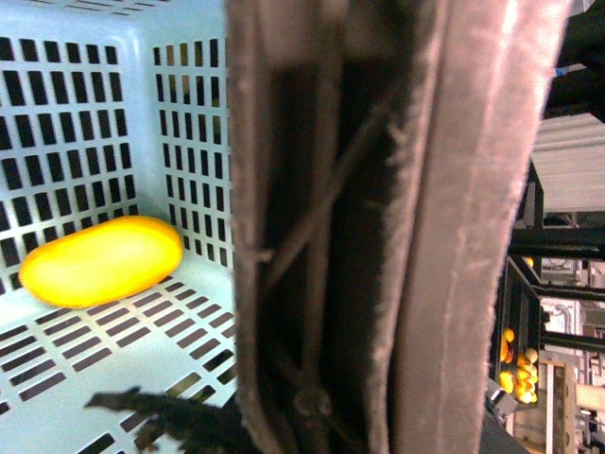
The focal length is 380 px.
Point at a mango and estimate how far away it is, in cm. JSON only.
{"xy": [98, 260], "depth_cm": 26.9}
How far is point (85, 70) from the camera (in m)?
0.268
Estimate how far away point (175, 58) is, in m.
0.272
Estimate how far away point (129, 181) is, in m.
0.317
